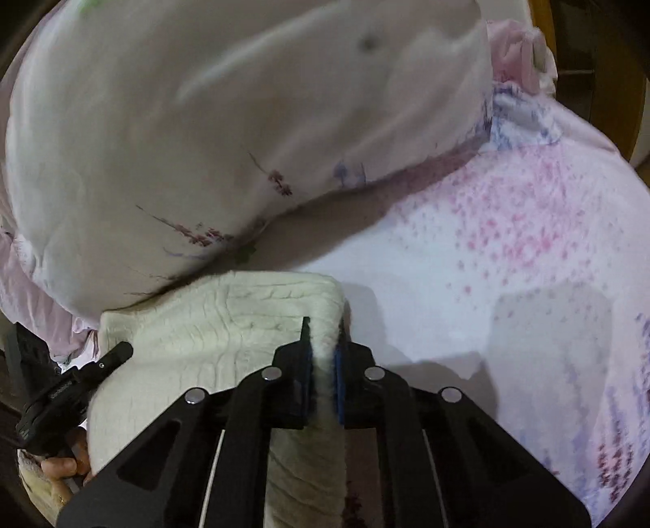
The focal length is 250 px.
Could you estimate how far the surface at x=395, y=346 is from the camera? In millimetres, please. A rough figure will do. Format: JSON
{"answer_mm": 117}
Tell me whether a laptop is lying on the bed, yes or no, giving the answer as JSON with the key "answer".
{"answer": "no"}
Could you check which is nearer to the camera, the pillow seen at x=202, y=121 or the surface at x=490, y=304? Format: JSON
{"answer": "pillow seen at x=202, y=121"}
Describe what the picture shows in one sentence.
A black gripper is at a cream cable-knit cloth beside a white floral pillow on a bed with pink and purple flower-patterned bedding, with part of a hand and another black device at the left.
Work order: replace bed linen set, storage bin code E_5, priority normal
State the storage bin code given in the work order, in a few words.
Bin code E_5
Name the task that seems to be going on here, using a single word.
Folding
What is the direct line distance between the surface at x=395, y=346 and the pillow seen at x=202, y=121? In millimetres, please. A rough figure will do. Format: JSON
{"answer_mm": 132}
